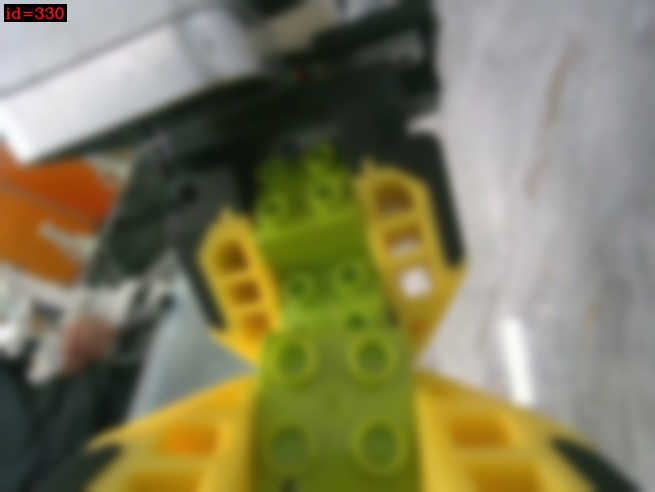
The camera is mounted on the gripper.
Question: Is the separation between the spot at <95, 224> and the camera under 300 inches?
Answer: Yes

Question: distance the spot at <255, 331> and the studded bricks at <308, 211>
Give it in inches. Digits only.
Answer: 1.7

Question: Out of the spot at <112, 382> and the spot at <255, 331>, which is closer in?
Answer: spot at <255, 331>

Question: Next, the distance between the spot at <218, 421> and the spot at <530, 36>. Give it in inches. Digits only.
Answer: 13.9

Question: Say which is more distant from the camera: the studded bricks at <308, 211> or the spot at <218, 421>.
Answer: studded bricks at <308, 211>

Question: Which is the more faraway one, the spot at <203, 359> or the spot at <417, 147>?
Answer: spot at <203, 359>

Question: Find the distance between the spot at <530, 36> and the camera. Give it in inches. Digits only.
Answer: 12.1

